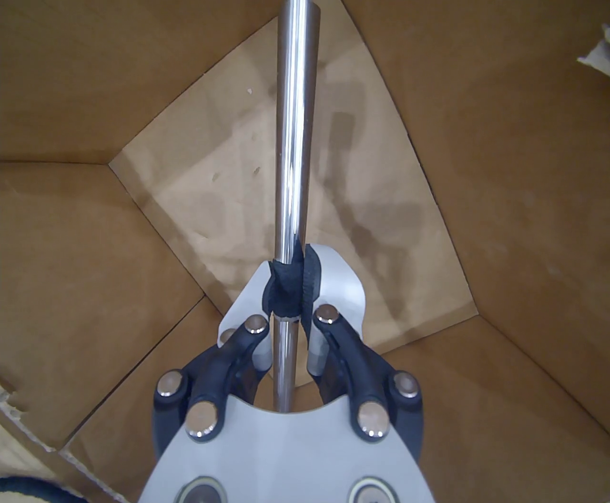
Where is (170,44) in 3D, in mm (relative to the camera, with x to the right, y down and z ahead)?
(-67, -113, 112)

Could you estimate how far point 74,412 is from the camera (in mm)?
101

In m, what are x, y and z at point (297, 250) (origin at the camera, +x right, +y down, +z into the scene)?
(0.000, -0.001, 0.120)

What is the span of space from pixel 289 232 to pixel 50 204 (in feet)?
0.501

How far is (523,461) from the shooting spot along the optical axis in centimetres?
11.4

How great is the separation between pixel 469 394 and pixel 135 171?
0.317 m

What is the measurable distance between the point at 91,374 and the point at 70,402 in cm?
1.6

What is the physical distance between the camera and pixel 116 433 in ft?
0.376

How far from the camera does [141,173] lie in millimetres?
188

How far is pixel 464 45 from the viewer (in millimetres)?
77

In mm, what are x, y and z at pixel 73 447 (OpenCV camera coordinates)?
(-102, 88, 95)

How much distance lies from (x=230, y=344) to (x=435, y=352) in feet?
0.670

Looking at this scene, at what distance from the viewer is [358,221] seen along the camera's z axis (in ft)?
0.620

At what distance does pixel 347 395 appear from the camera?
65mm

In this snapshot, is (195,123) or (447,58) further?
(195,123)

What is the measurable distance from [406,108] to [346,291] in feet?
0.433

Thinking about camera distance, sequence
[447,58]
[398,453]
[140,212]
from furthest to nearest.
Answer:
[140,212], [447,58], [398,453]

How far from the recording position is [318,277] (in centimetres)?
10.6

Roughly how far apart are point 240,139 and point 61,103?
0.338ft

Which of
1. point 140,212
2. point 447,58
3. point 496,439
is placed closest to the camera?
point 447,58

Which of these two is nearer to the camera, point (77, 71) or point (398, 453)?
point (398, 453)

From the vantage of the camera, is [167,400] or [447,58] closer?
[167,400]

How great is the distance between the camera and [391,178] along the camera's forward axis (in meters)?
0.175
